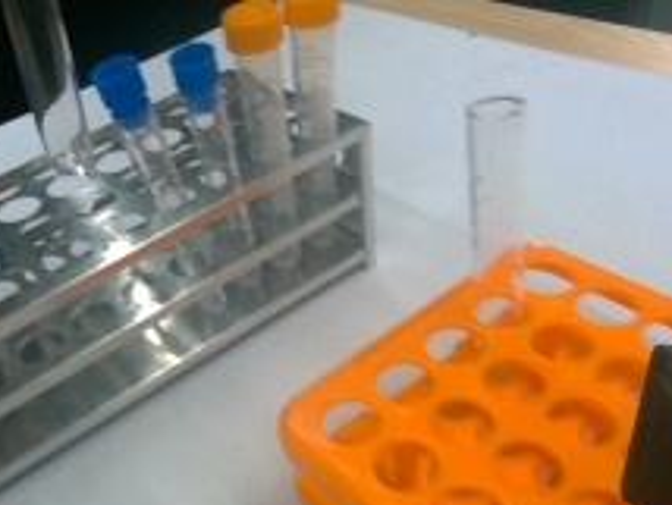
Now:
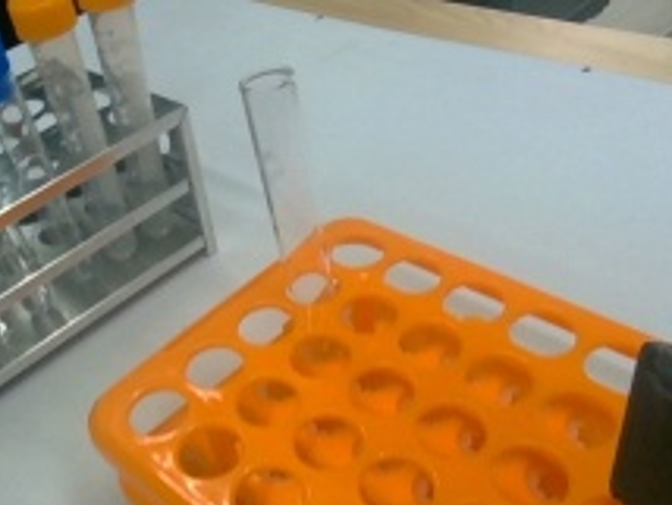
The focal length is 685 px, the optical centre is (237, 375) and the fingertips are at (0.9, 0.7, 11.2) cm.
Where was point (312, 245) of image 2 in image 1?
[502, 268]
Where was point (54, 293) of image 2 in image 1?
[224, 297]
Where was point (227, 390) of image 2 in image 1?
[419, 406]
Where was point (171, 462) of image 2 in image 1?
[360, 471]
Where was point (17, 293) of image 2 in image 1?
[191, 295]
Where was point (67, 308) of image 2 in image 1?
[233, 312]
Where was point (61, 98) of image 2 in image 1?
[251, 109]
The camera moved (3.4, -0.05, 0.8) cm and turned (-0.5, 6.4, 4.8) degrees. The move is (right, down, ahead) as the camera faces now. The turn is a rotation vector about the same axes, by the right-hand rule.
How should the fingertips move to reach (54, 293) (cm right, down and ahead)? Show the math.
Match in image 1: (224, 297)
Lens distortion: small
With the camera's turn undone = (224, 297) rotated by (0.5, -6.4, -4.8) degrees = (140, 295)
Parallax in x = 140 - 54 = 86 px
Pixels from centre = 140 - 237 = -97 px
Depth = (focal length * move right - pixels from centre * move ahead) / parallax = (685 * 3.4 - (-97) * 0.8) / 86 = (2329 - (-77.6)) / 86 = 2406.6 / 86 = 28.0 cm
Right of the camera = (x - centre x) * depth / focal length = (54 - 237) * 28.0 / 685 = -7.5 cm
Down from the camera = (y - centre y) * depth / focal length = (293 - 375) * 28.0 / 685 = -3.4 cm
From the fingertips = (right, down, depth) - fingertips = (-7.5, -3.4, 28.0) - (0.9, 0.7, 11.2) = (-8.4, -4.1, 16.8) cm
Between the fingers? no
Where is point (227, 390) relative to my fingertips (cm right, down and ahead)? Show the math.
Match in image 1: (419, 406)
Lens distortion: small
With the camera's turn undone = (419, 406) rotated by (0.5, -6.4, -4.8) degrees = (341, 388)
Parallax in x = 341 - 227 = 114 px
Pixels from centre = 341 - 237 = 104 px
Depth = (focal length * move right - pixels from centre * move ahead) / parallax = (685 * 3.4 - 104 * 0.8) / 114 = (2329 - 83.2) / 114 = 2245.8 / 114 = 19.7 cm
Right of the camera = (x - centre x) * depth / focal length = (227 - 237) * 19.7 / 685 = -0.3 cm
Down from the camera = (y - centre y) * depth / focal length = (390 - 375) * 19.7 / 685 = 0.4 cm
From the fingertips = (right, down, depth) - fingertips = (-0.3, 0.4, 19.7) - (0.9, 0.7, 11.2) = (-1.2, -0.3, 8.5) cm
Between the fingers? no
